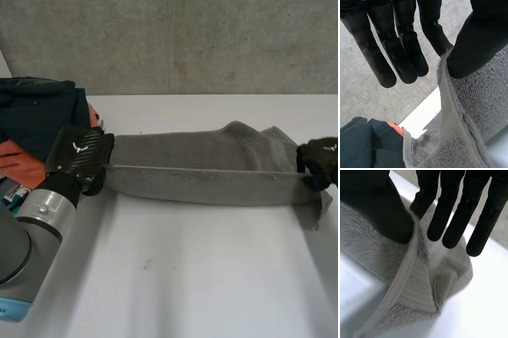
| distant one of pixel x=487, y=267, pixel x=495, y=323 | pixel x=487, y=267 |
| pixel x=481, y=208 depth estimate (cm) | 56 |
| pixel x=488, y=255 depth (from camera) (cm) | 41 |
